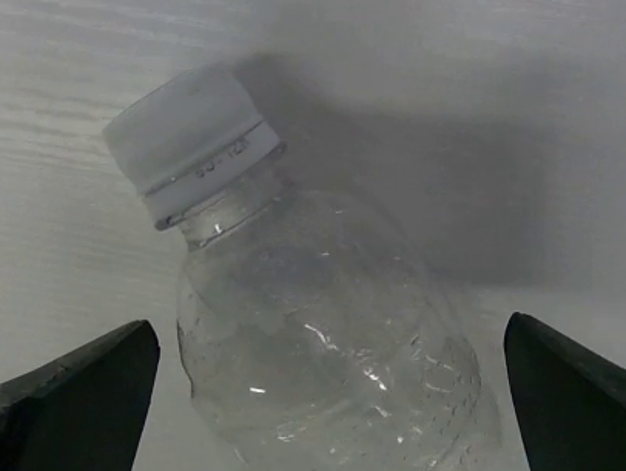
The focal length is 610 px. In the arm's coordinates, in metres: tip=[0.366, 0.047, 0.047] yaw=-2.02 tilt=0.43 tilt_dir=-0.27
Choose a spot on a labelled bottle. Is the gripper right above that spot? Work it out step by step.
Labelled bottle: at (329, 360)
Spot straight below the gripper: (330, 327)
Gap right in the image ≈ 0.000 m
Gap up in the image ≈ -0.003 m
Image right, in the arm's axes = (cos(yaw), sin(yaw)) = (cos(-2.02), sin(-2.02)) = (-0.434, -0.901)
Image up, in the arm's axes = (-sin(yaw), cos(yaw)) = (0.901, -0.434)
Move = gap right × image right + gap up × image up = 0.000 × (-0.434, -0.901) + (-0.003) × (0.901, -0.434) = (-0.003, 0.001) m
Target = tip + move = (0.366, 0.047) + (-0.003, 0.001) = (0.363, 0.048) m
Distance to move = √((-0.003)² + 0.001²) = 0.003 m
Lined up (within 0.02 m)? 0.003 < 0.02, so yes
